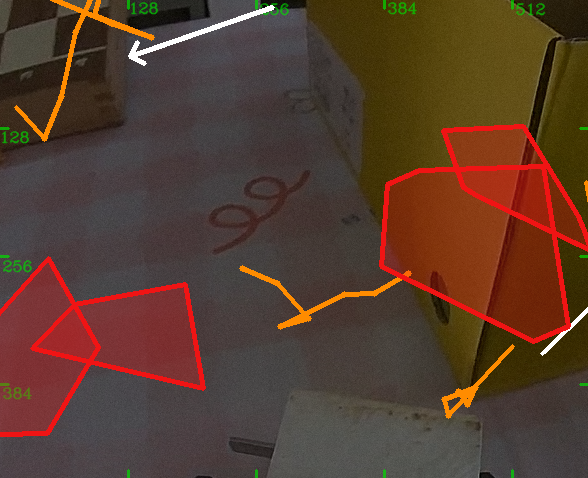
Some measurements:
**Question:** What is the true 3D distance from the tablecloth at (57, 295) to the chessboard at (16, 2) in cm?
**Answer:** approx 19.5 centimeters

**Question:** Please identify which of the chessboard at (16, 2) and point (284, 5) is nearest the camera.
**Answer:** The nearer one is the chessboard at (16, 2).

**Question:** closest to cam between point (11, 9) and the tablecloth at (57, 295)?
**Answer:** The tablecloth at (57, 295) is in front.

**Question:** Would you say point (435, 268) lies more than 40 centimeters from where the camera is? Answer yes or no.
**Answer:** No.

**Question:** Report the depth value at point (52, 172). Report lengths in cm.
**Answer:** It's roughly 29.8 centimeters from the lens.

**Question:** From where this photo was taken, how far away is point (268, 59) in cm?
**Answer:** Roughly 38.0 centimeters.

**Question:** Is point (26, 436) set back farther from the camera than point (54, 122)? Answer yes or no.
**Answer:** No.

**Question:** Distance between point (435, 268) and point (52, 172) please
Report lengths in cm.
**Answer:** 20.4 centimeters or so.

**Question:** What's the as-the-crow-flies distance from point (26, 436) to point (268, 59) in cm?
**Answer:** My estimate is 27.5 centimeters.

